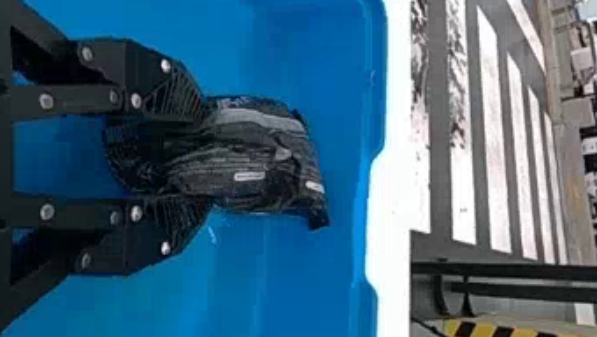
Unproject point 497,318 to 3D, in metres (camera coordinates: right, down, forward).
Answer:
(1.159, 0.875, 2.141)

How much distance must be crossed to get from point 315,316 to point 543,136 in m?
5.776

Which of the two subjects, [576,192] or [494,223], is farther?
[576,192]

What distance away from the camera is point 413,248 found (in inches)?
77.11

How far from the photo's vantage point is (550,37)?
5.809 meters

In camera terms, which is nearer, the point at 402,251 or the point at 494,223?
the point at 402,251

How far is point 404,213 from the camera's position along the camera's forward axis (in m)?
0.404

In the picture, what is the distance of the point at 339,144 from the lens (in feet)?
0.826

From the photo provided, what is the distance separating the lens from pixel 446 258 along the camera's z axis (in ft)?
7.368

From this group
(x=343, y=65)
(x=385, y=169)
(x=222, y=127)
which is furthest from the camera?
(x=385, y=169)

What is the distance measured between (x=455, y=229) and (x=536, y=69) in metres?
4.154

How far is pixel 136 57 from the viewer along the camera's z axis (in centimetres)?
14.6

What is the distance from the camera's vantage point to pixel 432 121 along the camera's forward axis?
7.597 ft

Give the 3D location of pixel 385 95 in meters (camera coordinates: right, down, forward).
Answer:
(0.060, -0.050, 0.257)

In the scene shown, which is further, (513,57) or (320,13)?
(513,57)

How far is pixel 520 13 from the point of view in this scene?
484.6 cm

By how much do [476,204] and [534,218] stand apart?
1785 millimetres

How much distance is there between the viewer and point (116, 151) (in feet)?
0.618

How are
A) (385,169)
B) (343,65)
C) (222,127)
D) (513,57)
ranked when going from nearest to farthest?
(222,127)
(343,65)
(385,169)
(513,57)

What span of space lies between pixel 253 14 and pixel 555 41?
7416 mm

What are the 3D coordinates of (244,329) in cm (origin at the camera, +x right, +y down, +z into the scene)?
(-3.2, 9.9, 24.1)

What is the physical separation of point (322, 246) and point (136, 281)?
0.104 metres

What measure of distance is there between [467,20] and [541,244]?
2668 mm
